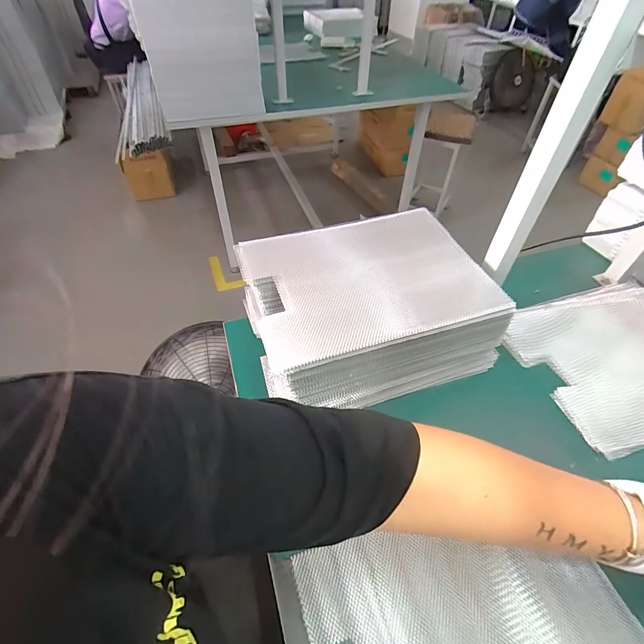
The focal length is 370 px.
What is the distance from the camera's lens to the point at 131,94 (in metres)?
1.866

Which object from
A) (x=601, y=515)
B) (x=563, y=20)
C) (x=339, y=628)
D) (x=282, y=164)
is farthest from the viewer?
(x=282, y=164)

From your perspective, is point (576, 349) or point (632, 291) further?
point (632, 291)

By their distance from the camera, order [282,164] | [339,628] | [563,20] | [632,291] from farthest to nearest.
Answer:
[282,164] > [632,291] > [563,20] > [339,628]

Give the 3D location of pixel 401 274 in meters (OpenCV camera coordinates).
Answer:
(0.121, -0.072, 0.559)

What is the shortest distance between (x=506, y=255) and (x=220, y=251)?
1.727 m

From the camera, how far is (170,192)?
7.486 feet

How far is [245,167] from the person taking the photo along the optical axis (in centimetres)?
229.7

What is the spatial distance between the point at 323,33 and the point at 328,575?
7.113 feet

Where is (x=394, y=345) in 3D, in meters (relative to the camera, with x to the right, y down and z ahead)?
(0.092, 0.030, 0.467)

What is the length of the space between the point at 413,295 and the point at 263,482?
0.393m

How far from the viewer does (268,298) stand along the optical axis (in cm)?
56.2

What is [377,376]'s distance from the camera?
0.509 meters

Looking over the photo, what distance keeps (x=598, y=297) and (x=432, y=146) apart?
1305 millimetres

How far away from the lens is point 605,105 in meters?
2.028

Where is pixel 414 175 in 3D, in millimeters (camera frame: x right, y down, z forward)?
(506, -797, 2000)

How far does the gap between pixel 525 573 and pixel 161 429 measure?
0.440 metres

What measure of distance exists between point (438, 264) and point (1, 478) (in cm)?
52.7

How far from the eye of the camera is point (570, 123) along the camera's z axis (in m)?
0.411

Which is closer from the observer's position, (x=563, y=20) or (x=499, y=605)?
(x=499, y=605)

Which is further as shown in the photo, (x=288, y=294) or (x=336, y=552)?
(x=288, y=294)

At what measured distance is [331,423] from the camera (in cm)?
26.3

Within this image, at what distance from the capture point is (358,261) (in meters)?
0.566
